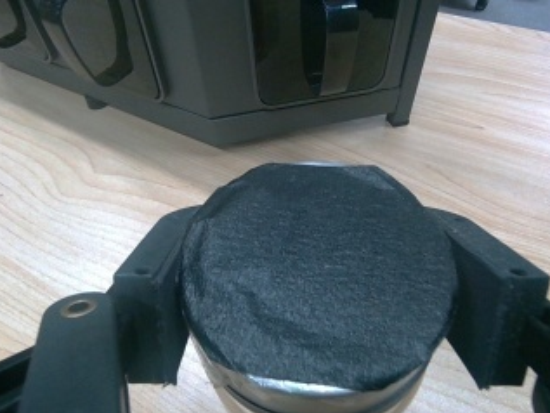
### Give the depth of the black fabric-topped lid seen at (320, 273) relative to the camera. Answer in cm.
I'd say 7.4 cm.

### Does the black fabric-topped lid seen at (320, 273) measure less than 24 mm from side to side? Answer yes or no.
No.

